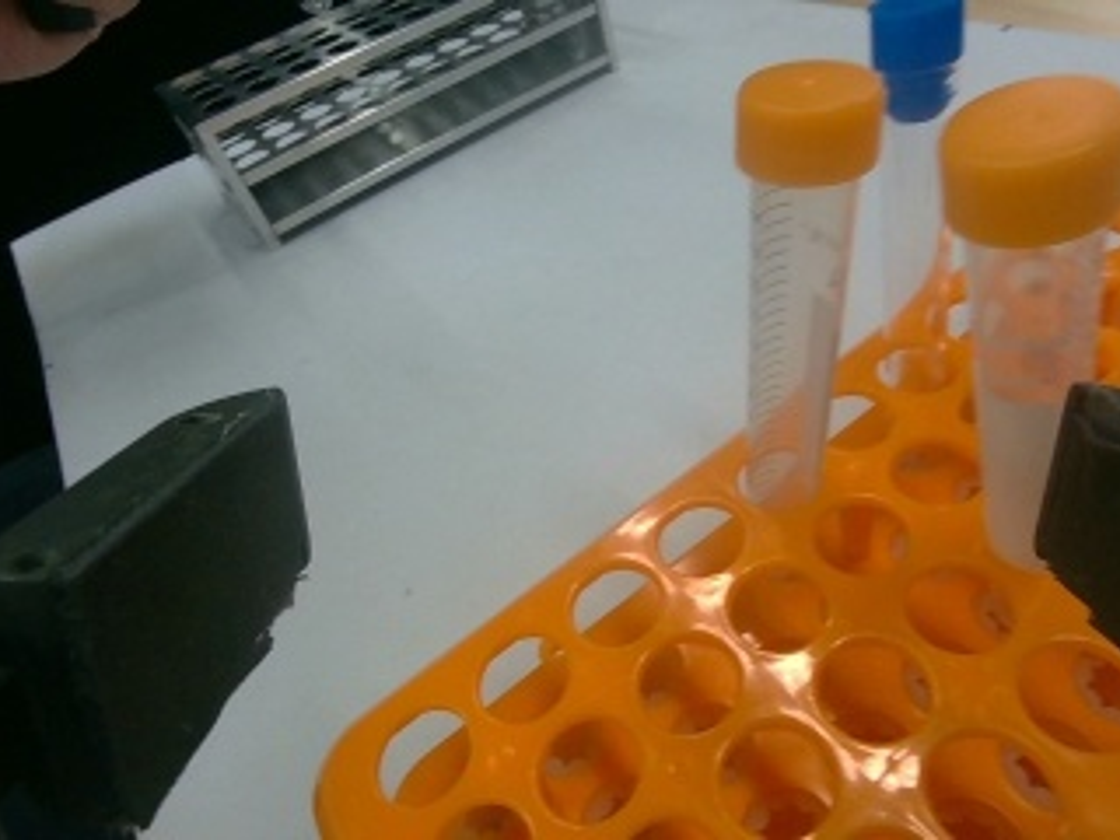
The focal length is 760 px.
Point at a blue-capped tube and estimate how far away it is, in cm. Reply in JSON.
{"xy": [908, 43], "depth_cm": 13.1}
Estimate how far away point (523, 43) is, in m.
0.440
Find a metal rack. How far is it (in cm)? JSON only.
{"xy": [355, 96], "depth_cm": 41.6}
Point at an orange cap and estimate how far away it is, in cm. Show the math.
Position in the image: (810, 110)
Endpoints: (740, 122), (880, 122)
Apparent span = 880 − 740 = 140 px
Actual span ≈ 1.9 cm
Depth = focal length × actual span / apparent span = 760 × 1.9 / 140 = 10.3 cm
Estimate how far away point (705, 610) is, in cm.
14.6
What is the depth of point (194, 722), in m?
0.069
